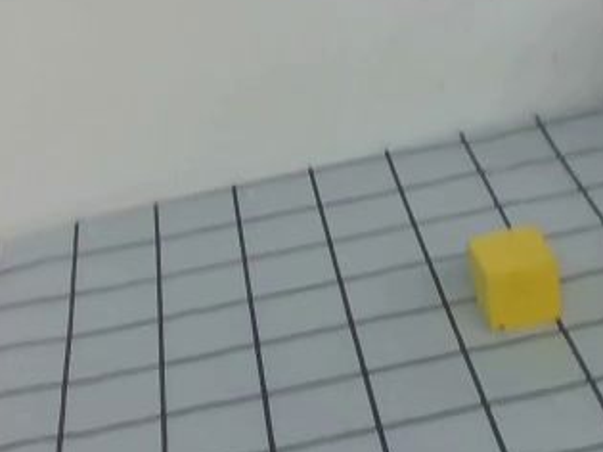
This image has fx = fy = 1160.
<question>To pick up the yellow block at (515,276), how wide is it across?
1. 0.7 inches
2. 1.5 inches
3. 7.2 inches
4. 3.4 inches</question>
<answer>2</answer>
